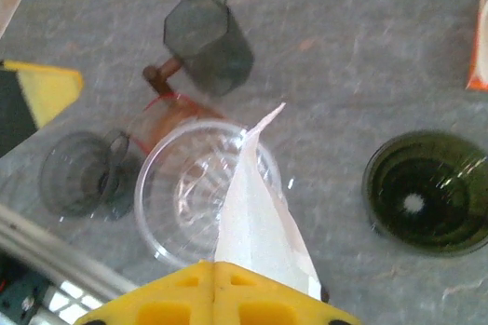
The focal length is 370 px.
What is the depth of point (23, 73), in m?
0.210
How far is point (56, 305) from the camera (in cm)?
47.4
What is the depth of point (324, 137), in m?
0.422
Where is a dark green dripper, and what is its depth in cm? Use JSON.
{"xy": [436, 192], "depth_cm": 34.9}
